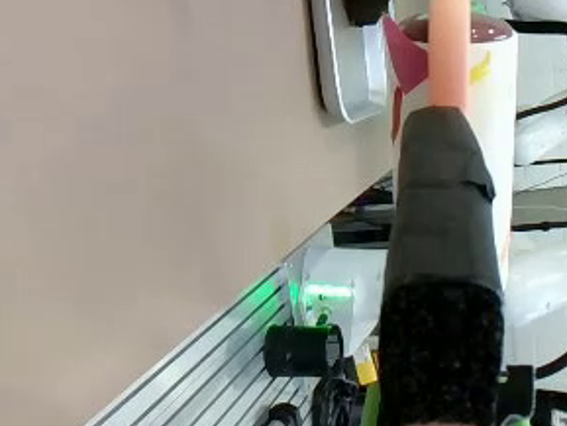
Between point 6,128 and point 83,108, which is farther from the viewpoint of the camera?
point 83,108

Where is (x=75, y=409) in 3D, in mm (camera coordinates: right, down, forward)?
(-131, 120, 419)

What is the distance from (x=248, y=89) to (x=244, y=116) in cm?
3.0

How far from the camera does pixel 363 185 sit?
107.3 centimetres

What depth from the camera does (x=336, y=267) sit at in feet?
3.882

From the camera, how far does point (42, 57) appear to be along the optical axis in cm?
40.8

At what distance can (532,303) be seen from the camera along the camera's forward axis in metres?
1.005

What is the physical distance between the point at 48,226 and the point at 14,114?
69mm

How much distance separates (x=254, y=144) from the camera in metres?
0.698

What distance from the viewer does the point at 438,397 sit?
0.105 meters

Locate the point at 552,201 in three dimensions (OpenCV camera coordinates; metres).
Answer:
(1.199, -0.049, 3.032)

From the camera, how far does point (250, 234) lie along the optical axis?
0.683 metres

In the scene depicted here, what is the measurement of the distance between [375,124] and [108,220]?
2.474 feet

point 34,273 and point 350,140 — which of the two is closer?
point 34,273

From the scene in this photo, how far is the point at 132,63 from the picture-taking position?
0.501 metres

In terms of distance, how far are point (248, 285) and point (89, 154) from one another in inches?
10.25

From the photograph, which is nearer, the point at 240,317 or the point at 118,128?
the point at 118,128
